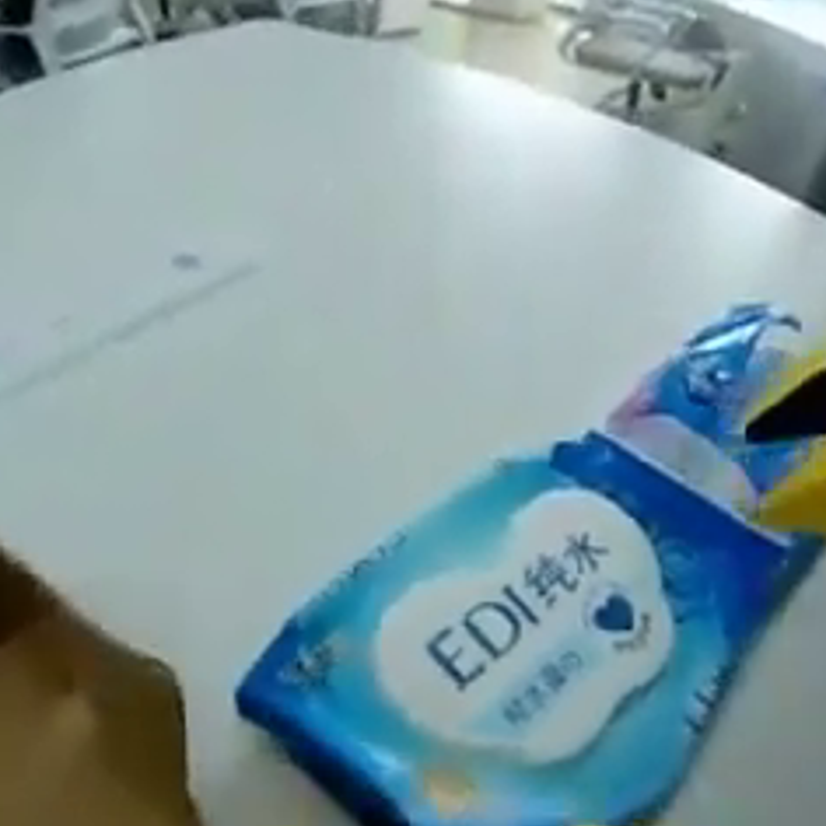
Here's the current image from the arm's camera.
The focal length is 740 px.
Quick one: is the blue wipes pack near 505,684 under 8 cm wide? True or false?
false
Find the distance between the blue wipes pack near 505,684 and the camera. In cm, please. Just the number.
21.8
